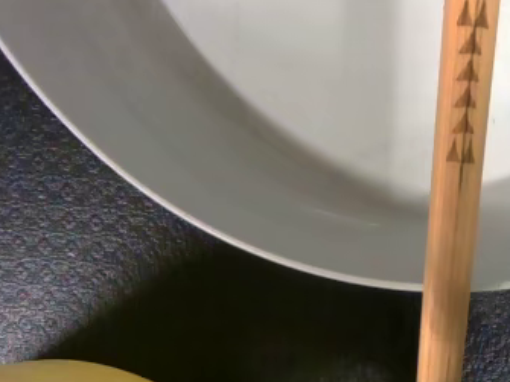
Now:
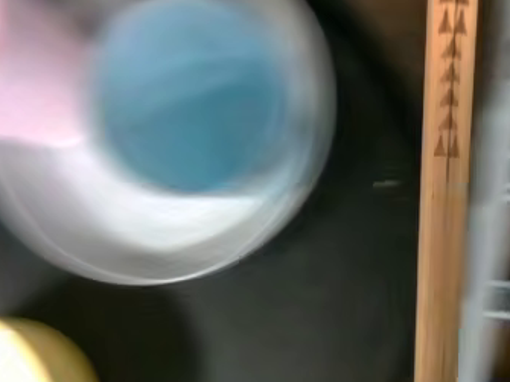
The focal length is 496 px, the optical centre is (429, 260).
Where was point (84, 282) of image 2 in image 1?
[207, 267]
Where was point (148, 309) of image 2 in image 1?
[371, 333]
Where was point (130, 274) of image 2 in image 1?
[350, 258]
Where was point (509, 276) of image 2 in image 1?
out of view
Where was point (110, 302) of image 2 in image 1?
[275, 314]
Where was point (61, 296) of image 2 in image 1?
[158, 300]
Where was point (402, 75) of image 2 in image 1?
out of view
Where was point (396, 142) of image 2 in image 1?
out of view
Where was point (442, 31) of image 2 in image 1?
moved
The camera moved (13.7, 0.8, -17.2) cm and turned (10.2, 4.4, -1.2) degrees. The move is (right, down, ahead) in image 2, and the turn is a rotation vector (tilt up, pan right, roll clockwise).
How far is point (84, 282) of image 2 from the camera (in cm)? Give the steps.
Match in image 1: (207, 267)
Lens distortion: small
Without the rotation = (207, 267) rotated by (-10.2, -4.4, 1.2) degrees = (154, 353)
Shift in y = 353 - 282 = 71 px
Pixels from centre = 353 - 260 = 93 px
Depth = (focal length × move down - pixels from centre × move ahead) / shift = (496 × 0.8 - 93 × (-17.2)) / 71 = (396.8 - (-1599.6)) / 71 = 1996.4 / 71 = 28.1 cm
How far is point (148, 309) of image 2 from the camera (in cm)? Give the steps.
Match in image 1: (371, 333)
Lens distortion: small
Without the rotation = (371, 333) rotated by (-10.2, -4.4, 1.2) degrees = (326, 426)
Shift in x = 326 - 148 = 178 px
Pixels from centre = 326 - 429 = -103 px
Depth = (focal length × move right - pixels from centre × move ahead) / shift = (496 × 13.7 - (-103) × (-17.2)) / 178 = (6795.2 - 1771.6) / 178 = 5023.6 / 178 = 28.2 cm
